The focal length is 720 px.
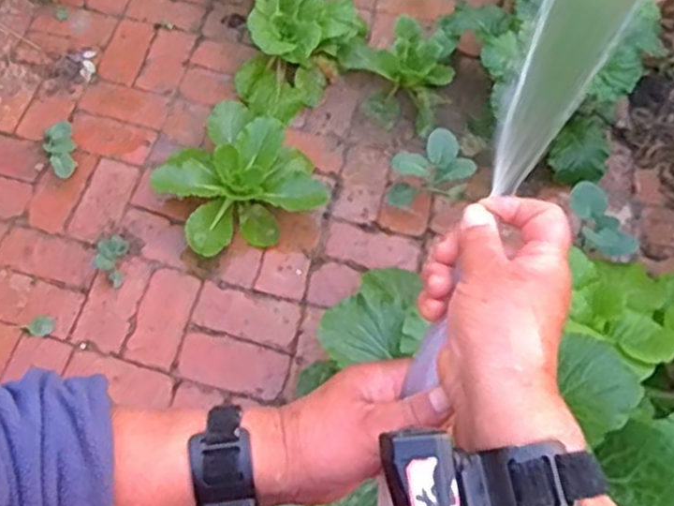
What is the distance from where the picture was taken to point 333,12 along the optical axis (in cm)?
167.4

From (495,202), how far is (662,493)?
935mm

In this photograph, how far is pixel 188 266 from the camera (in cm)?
152.9

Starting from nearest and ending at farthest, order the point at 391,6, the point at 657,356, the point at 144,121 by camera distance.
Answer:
the point at 657,356 < the point at 144,121 < the point at 391,6

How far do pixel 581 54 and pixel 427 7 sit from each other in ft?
5.297

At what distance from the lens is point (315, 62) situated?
1.786m

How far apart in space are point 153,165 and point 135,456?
130.5 centimetres

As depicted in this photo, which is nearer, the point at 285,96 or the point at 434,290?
the point at 434,290

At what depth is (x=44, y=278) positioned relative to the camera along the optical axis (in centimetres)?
144.0

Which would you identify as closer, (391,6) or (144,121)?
(144,121)

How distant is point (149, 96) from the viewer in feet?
5.449

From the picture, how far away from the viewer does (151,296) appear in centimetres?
148.4

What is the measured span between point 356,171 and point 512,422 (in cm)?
135.5

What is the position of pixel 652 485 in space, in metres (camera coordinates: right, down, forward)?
(0.472, 0.349, 1.222)

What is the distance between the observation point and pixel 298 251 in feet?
5.182

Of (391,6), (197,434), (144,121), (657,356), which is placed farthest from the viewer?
(391,6)

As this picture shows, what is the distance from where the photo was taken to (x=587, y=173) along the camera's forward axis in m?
1.704

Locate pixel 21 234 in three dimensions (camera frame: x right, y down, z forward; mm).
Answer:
(-673, -37, 1471)

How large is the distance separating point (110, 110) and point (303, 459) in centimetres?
140.0

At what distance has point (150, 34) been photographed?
1782mm

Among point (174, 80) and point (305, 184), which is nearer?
point (305, 184)

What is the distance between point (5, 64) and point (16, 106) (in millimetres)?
129

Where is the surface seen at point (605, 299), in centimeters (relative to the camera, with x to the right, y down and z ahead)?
(48.9, 8.0, 143.8)
